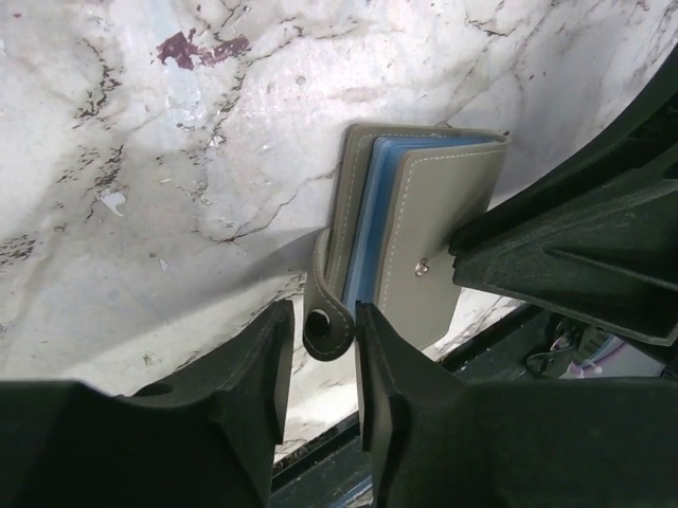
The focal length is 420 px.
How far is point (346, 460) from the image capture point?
11.05 inches

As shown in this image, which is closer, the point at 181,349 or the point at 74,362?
the point at 74,362

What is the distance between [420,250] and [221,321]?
0.085 metres

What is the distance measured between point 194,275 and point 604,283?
152mm

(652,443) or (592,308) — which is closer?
(652,443)

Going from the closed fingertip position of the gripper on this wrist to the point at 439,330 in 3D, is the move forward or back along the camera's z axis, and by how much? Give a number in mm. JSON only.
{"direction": "forward", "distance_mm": 69}

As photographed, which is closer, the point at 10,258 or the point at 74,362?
the point at 10,258

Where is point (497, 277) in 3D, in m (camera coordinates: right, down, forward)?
(0.060, 0.007, 0.162)

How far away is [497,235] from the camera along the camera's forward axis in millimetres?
177

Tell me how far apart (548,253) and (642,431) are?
133 mm

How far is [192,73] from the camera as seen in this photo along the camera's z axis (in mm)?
116

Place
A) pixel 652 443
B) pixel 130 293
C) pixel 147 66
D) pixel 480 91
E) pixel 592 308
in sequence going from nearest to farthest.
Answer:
pixel 652 443 < pixel 147 66 < pixel 130 293 < pixel 592 308 < pixel 480 91

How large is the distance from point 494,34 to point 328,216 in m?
0.100

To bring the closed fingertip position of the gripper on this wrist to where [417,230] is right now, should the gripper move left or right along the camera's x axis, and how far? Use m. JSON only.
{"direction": "right", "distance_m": 0.036}

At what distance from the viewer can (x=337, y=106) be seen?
146 mm

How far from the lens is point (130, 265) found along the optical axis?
13.4 cm

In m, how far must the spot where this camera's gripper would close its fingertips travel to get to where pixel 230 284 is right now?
0.038

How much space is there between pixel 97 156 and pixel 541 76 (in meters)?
0.190

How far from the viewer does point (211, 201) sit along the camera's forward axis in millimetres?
138

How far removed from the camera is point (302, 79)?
0.134 metres

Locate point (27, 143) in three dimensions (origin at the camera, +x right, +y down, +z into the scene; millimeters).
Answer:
(-80, -29, 104)

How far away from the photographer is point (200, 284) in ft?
0.496

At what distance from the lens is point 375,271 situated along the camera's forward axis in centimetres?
16.4

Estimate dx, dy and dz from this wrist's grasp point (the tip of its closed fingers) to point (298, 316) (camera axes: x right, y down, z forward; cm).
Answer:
(-1.3, 0.7, 3.7)

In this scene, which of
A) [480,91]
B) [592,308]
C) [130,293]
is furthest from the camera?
[480,91]

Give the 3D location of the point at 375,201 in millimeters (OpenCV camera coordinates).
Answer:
(12, -22, 156)

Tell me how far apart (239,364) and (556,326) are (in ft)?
1.095
